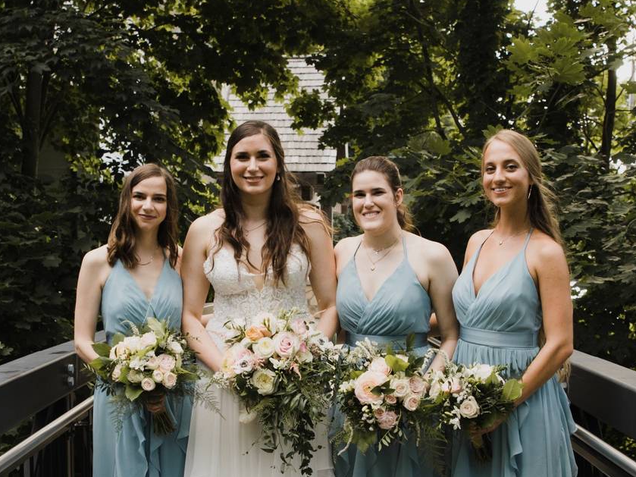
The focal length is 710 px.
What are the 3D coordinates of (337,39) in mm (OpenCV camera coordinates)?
(252, -2540, 9053)

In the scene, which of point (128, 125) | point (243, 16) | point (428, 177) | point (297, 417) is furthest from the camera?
point (243, 16)

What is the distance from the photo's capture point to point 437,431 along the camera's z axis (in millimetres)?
2552

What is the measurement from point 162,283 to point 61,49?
441 cm

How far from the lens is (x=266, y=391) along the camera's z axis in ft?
8.65

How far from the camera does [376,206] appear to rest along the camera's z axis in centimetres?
326

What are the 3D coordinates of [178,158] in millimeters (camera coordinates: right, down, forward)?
(-1534, -884, 7770)

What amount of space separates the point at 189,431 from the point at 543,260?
5.59 ft

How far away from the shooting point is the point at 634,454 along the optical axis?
6962 mm

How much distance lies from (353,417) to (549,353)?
77 centimetres

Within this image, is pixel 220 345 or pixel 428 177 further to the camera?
pixel 428 177

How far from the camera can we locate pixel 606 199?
18.2 ft

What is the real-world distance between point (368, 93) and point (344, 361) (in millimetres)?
6285

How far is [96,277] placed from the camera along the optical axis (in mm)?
3376

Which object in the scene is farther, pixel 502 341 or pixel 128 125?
pixel 128 125

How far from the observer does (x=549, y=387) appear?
276cm

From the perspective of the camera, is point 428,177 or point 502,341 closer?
point 502,341

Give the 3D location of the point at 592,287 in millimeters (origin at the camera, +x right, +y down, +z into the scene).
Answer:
(2028, 359, 5254)

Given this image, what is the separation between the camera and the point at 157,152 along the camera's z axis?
24.0 feet

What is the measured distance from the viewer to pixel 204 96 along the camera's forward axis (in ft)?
31.6

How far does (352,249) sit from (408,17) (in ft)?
18.9

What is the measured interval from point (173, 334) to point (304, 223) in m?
0.95

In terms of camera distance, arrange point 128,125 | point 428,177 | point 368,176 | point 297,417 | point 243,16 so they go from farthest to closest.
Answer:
point 243,16
point 128,125
point 428,177
point 368,176
point 297,417
